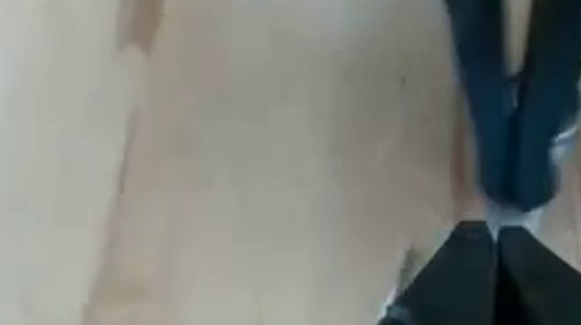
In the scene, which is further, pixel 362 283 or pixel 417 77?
pixel 417 77

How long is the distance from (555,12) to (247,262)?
0.270ft

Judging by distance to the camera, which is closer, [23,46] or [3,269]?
[3,269]

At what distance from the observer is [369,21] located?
19.0 centimetres

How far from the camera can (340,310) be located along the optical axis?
0.500 feet

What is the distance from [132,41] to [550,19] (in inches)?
3.95

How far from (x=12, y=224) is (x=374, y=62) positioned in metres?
0.089

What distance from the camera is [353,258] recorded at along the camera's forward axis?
0.158 m

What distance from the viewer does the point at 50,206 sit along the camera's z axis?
0.538 ft

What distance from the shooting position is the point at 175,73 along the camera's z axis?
0.181 meters

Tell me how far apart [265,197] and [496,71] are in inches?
2.26

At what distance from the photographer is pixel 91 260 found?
0.519ft

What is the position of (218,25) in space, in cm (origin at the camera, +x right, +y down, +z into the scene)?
(-1.7, -3.5, 18.8)

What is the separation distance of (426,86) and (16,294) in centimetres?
10.0

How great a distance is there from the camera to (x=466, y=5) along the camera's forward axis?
142 millimetres

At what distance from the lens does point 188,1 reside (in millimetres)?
192

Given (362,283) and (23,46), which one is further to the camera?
(23,46)

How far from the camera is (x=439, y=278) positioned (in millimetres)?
83

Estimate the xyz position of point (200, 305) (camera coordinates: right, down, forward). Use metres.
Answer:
(-0.017, 0.029, 0.153)

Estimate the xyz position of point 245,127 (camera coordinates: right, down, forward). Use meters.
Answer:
(-0.010, -0.008, 0.174)
